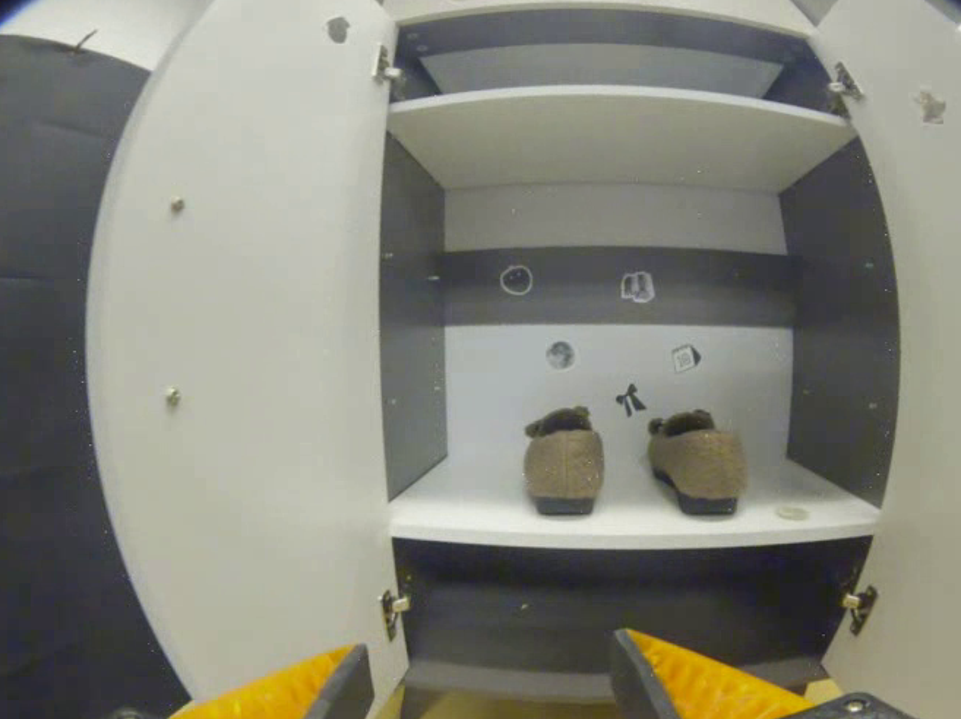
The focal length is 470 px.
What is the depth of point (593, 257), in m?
0.603
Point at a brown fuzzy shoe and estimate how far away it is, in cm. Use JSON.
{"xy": [563, 449], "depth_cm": 41.6}
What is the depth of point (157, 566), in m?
0.164
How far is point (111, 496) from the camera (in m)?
0.146
